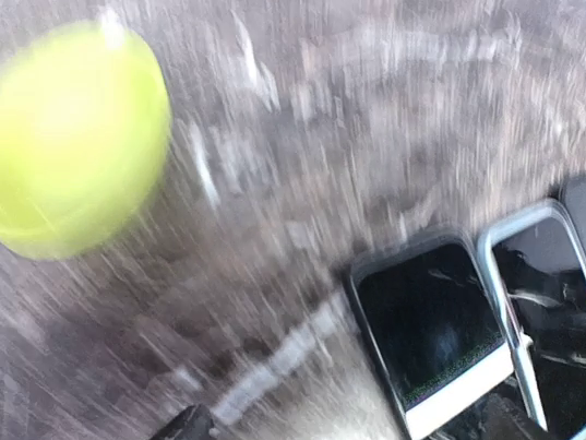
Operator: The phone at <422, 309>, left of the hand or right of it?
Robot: right
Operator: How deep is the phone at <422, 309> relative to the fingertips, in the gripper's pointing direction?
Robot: 9.2 cm
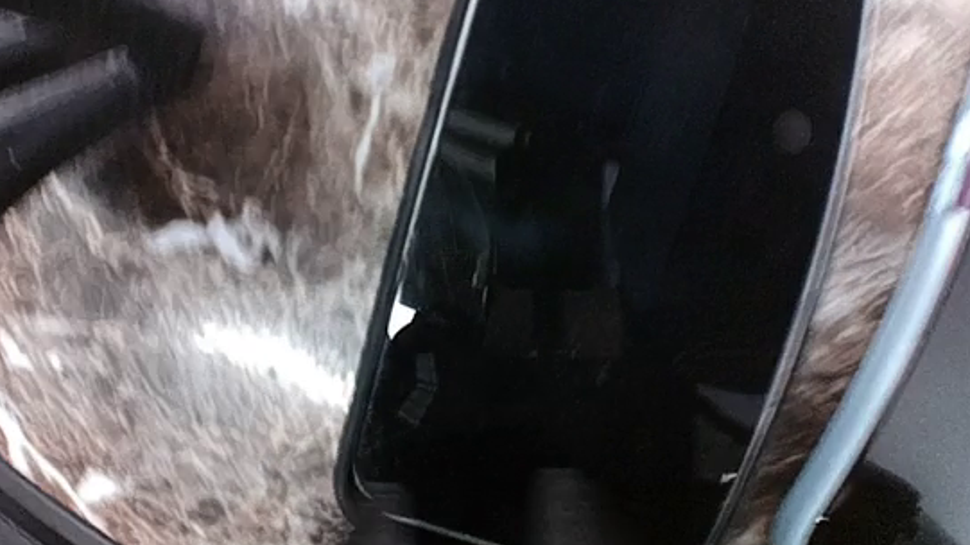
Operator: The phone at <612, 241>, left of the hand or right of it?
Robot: right
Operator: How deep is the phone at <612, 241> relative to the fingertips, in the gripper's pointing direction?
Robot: 2.4 cm
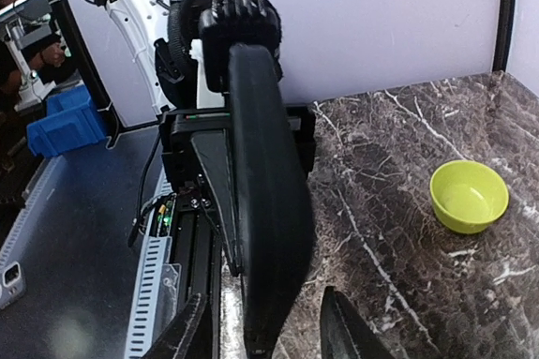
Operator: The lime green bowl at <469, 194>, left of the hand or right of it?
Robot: right
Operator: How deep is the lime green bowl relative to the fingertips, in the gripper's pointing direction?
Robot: 26.6 cm
